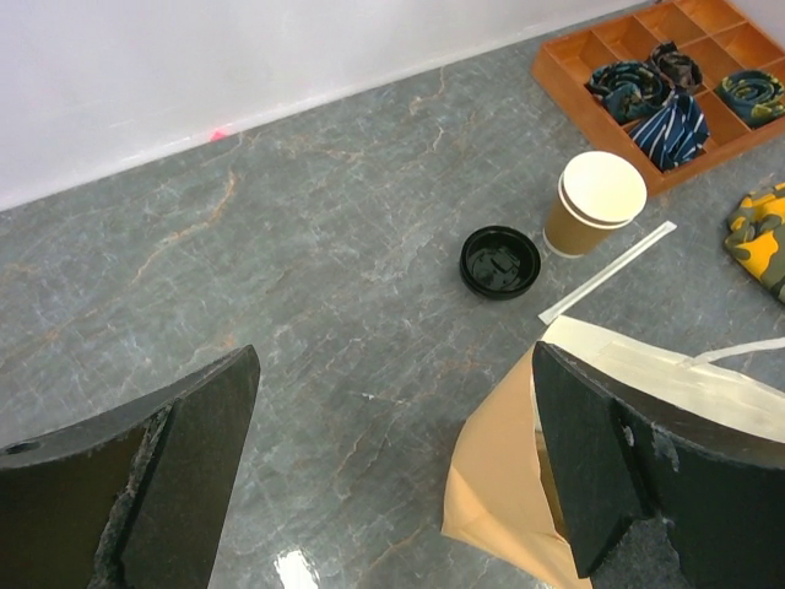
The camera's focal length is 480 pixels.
> Is the black lid at (499, 258) located at the right of the gripper, in this picture?
yep
> if the hand moves 19 centimeters straight ahead, does it still fall short of the black lid at (499, 258)
yep
> From the wrist camera view, is the cup at (601, 189) on the gripper's left side?
nope
> how far till the fingertips are even with the cup at (601, 189)
about 32.3 centimeters
